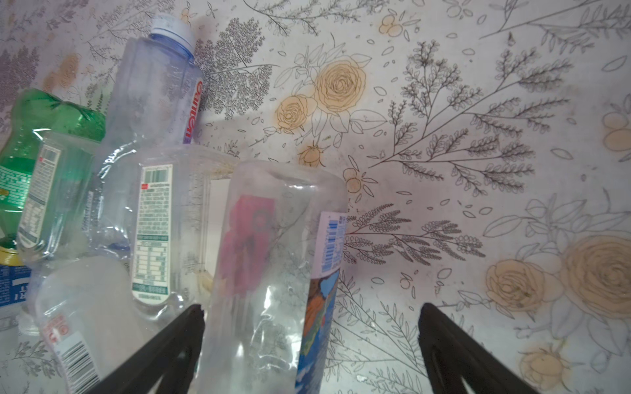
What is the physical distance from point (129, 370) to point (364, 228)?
127mm

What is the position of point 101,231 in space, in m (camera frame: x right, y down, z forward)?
(-0.153, 0.027, 0.161)

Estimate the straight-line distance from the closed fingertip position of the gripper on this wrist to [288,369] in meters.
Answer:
0.027

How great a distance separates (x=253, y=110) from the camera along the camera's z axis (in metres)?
0.189

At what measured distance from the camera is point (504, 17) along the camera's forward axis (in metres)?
0.136

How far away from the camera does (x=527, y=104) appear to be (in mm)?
128

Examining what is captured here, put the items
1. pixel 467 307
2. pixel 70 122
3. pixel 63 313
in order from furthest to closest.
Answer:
pixel 70 122 > pixel 63 313 > pixel 467 307

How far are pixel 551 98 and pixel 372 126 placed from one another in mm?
98

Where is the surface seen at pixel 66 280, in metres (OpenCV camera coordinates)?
(-0.176, 0.059, 0.158)

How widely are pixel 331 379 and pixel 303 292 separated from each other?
9.1cm

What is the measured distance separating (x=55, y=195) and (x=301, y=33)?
0.749ft

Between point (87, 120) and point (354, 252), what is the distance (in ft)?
0.947

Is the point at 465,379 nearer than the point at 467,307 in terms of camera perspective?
Yes

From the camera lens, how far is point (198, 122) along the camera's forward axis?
0.682 ft

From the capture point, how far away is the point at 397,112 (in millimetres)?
151

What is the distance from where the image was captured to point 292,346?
0.326ft

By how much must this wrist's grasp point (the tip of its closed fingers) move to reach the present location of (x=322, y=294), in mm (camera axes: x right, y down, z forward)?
(6, -4, 13)

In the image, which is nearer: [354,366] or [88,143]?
[354,366]

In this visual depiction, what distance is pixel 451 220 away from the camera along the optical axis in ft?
0.443

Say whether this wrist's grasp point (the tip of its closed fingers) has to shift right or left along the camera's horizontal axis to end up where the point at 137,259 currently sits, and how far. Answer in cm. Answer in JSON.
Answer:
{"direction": "left", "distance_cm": 10.3}

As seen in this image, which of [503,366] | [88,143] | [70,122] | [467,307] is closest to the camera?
[503,366]

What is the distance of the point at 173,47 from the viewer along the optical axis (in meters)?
0.179

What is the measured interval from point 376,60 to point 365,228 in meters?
0.113

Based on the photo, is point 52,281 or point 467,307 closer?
point 467,307

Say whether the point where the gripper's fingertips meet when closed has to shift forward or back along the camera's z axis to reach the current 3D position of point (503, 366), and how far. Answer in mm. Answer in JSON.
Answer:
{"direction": "back", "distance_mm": 32}

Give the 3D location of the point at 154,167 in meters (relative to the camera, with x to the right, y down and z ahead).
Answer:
(-0.097, -0.014, 0.136)

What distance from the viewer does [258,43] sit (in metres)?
0.195
